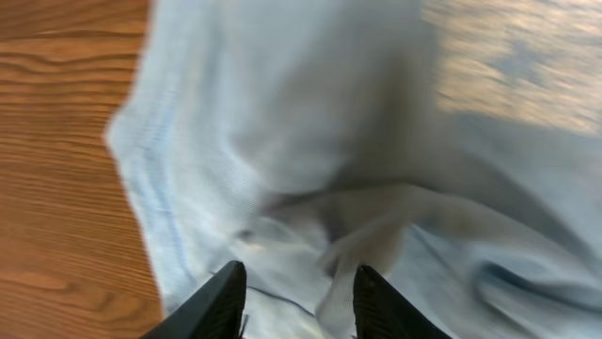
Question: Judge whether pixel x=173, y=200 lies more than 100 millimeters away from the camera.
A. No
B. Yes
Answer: B

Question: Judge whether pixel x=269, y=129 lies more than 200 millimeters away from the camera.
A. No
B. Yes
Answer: A

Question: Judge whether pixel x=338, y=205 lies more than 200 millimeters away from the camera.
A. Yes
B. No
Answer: B

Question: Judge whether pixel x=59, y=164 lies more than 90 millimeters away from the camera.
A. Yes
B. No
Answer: A

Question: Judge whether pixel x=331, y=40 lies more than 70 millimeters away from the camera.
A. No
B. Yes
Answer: B

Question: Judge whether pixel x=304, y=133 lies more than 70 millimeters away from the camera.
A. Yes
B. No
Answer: A

